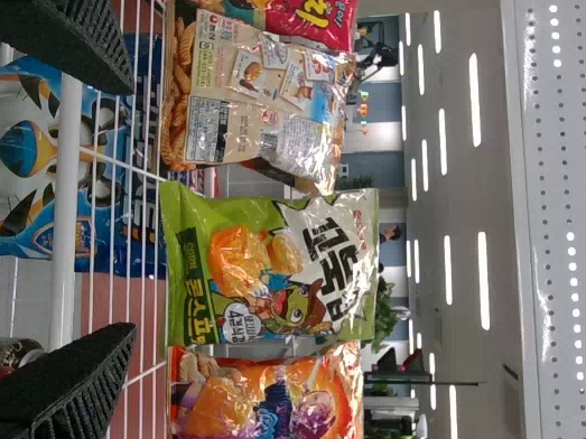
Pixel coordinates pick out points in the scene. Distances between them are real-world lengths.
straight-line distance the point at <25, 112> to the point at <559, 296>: 57cm
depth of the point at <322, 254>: 45cm
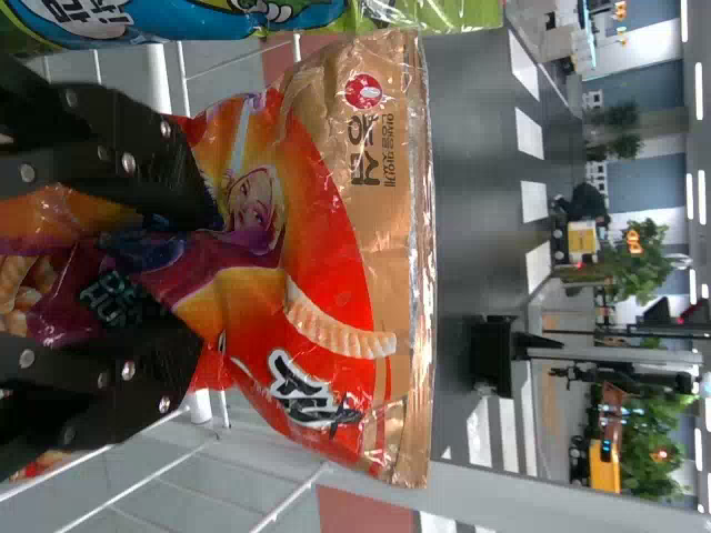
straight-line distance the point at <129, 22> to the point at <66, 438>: 14cm
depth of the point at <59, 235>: 14cm
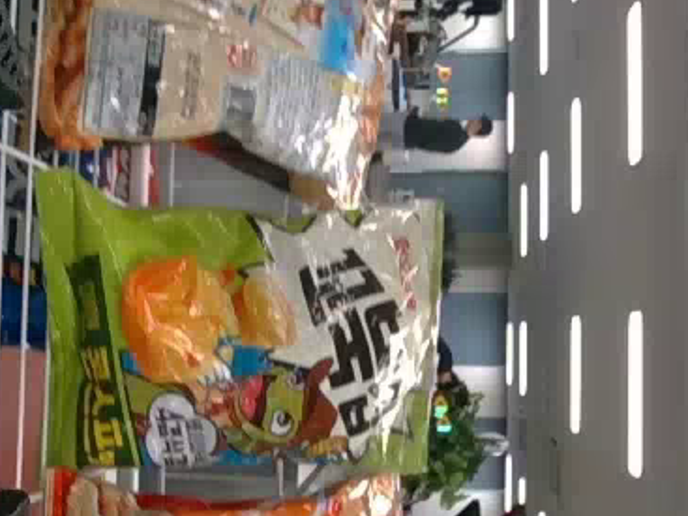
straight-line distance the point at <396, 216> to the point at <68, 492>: 24cm
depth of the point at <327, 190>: 44cm
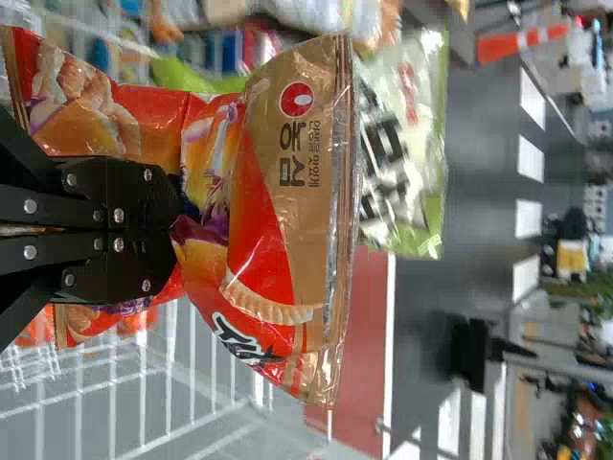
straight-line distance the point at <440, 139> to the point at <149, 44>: 24cm
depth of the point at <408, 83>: 27cm
